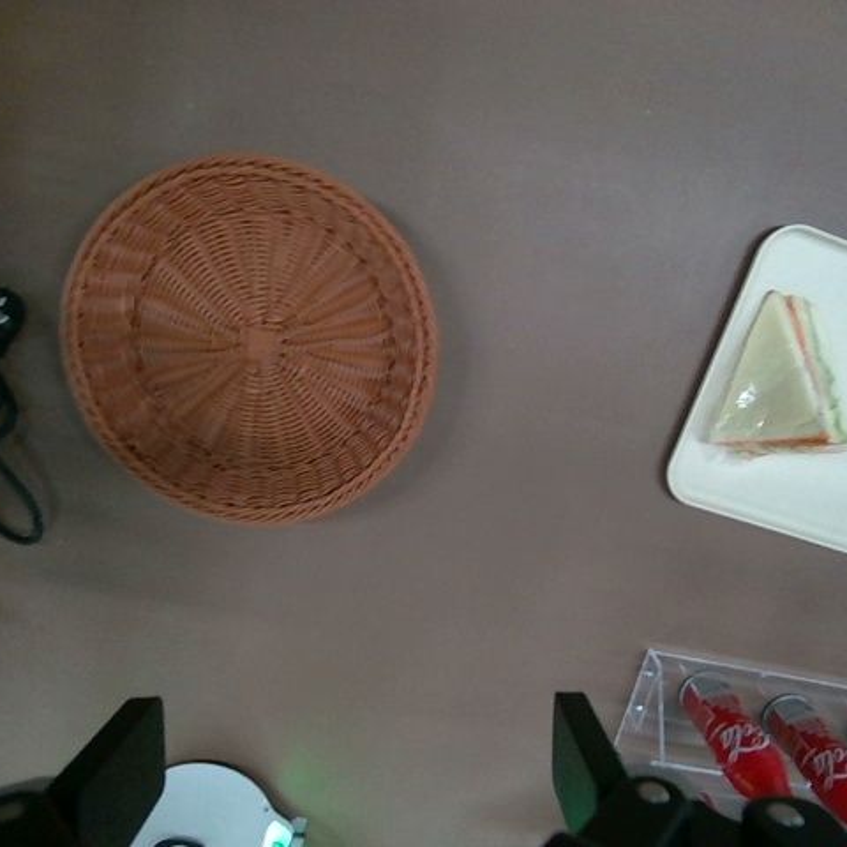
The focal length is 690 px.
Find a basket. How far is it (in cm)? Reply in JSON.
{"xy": [253, 348], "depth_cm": 58.0}
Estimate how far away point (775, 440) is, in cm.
62.3
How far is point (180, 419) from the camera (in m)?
0.591
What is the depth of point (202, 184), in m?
0.517
